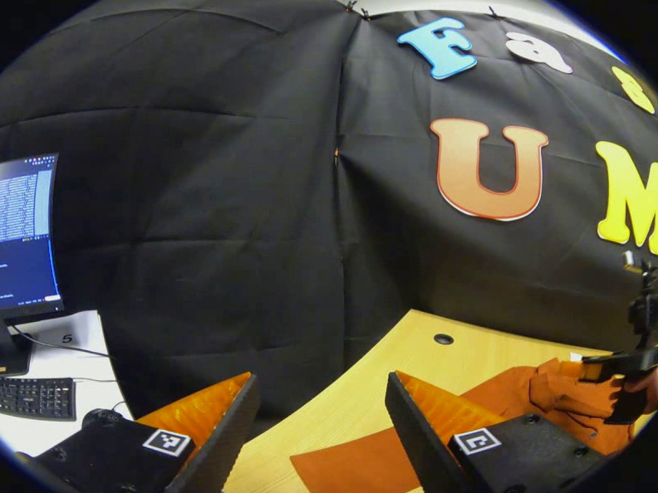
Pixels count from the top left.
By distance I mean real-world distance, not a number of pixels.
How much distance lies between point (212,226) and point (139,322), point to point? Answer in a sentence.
Measured in 3D, the distance from point (212,226) to point (139,322) is 0.329m.
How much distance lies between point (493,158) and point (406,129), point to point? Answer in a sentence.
Measured in 3D, the distance from point (493,158) to point (406,129) is 0.256m.
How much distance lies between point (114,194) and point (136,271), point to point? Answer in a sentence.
Measured in 3D, the distance from point (114,194) to point (136,271) is 0.213m.
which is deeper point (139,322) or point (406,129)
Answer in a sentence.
In this photo, of point (139,322) and point (406,129), the more distant one is point (406,129).
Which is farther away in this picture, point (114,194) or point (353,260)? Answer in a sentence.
Between point (114,194) and point (353,260), the greater distance from the camera belongs to point (353,260).
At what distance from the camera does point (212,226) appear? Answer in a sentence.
The camera is separated from point (212,226) by 0.585m.
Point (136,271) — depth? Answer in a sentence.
The camera is separated from point (136,271) by 0.498m.
